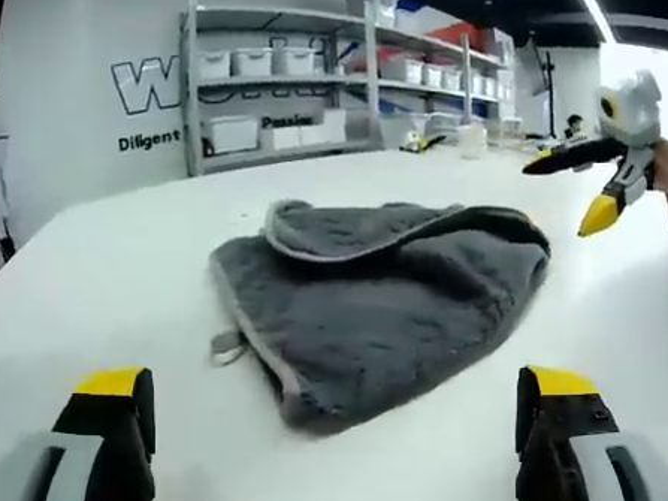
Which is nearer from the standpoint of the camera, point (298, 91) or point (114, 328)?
point (114, 328)

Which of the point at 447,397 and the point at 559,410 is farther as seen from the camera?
the point at 447,397

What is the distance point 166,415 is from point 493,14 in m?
5.717

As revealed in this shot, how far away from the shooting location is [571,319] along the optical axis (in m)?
0.203

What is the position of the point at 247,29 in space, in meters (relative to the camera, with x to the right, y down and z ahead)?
(-0.785, -1.976, 2.264)

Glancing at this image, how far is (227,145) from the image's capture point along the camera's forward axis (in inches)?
87.92

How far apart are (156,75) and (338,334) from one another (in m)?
2.769

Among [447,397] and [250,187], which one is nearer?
[447,397]

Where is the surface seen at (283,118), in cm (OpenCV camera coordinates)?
(-48.3, -124.2, 279.7)

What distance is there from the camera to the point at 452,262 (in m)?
0.235

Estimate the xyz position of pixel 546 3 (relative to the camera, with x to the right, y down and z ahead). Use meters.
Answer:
(3.247, -3.663, 2.835)

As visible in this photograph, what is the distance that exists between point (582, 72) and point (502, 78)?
196.4cm

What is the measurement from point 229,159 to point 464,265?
2.209 m

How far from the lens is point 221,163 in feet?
7.010

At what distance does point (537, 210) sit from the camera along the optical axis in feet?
1.574

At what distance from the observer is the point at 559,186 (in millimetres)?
673

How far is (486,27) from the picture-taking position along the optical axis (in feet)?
13.038

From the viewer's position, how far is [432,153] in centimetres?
130.0

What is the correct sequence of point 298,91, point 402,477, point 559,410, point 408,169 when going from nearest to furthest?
point 559,410 < point 402,477 < point 408,169 < point 298,91

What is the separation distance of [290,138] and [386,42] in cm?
185.1

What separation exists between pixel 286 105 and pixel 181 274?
2833 mm

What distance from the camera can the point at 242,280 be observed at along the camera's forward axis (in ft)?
0.861

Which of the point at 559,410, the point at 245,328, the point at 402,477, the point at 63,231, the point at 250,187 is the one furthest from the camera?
the point at 250,187
